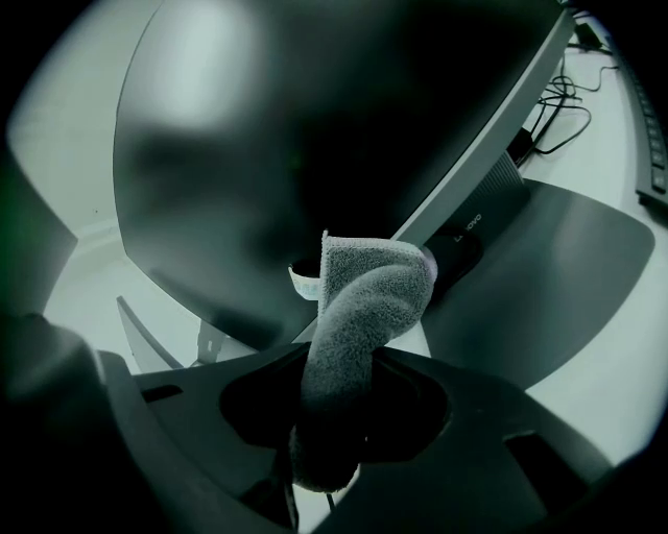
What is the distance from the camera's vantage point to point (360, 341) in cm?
8.0

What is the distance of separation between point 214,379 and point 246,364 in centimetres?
1.7

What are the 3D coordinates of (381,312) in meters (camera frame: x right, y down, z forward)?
(0.026, 0.026, 0.085)

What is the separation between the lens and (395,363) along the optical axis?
6.8 centimetres

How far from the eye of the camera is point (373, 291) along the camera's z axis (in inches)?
3.47

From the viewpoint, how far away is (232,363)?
0.058 meters

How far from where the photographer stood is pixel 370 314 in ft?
0.276

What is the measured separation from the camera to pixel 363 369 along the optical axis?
0.076 meters

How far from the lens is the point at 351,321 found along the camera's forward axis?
0.271 feet

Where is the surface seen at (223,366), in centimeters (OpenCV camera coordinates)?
(-4.8, 4.5, 5.4)

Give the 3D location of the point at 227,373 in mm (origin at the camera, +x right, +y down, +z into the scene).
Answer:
(-43, 43, 49)

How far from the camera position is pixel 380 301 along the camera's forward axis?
0.284 ft

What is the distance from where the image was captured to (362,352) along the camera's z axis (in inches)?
3.07
